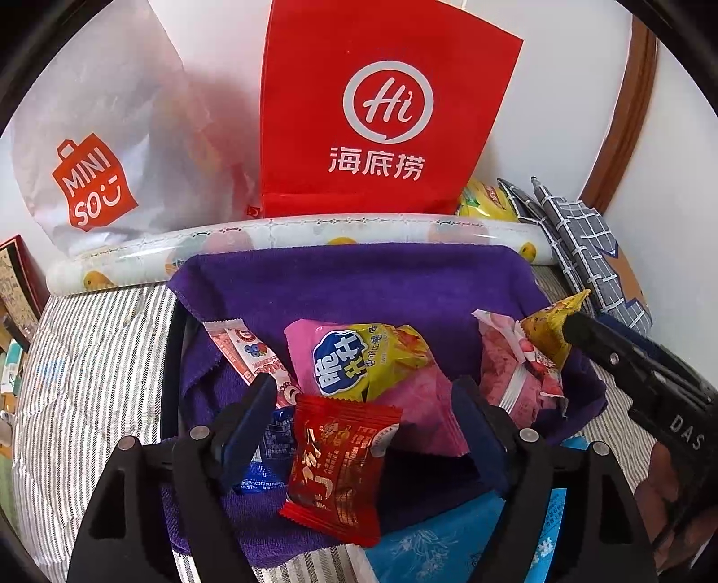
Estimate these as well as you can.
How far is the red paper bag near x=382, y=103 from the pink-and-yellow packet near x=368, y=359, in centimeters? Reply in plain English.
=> As the crow flies, the red paper bag near x=382, y=103 to the pink-and-yellow packet near x=368, y=359 is 22 cm.
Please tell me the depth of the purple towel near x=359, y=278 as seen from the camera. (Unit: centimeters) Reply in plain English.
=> The camera sees the purple towel near x=359, y=278 at a depth of 25 cm.
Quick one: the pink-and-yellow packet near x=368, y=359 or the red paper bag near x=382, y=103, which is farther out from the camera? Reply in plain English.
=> For the red paper bag near x=382, y=103 versus the pink-and-yellow packet near x=368, y=359, the deeper object is the red paper bag.
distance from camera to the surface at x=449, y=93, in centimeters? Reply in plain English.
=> From where the picture was taken, the surface at x=449, y=93 is about 19 cm away.
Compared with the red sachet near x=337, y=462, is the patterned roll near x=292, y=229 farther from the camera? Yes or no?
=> Yes
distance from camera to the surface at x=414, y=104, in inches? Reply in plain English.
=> The depth of the surface at x=414, y=104 is 8 in.
